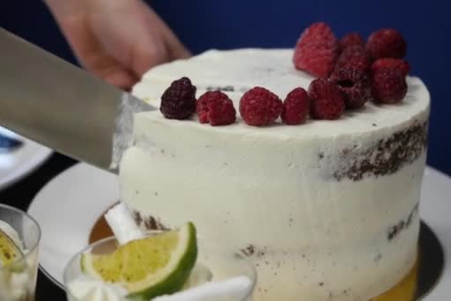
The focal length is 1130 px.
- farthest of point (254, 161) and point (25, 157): point (25, 157)
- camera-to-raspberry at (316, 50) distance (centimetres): 55.6
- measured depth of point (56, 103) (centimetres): 51.9
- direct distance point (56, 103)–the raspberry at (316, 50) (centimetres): 13.3
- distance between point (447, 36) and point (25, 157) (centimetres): 30.0
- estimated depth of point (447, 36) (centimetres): 75.3
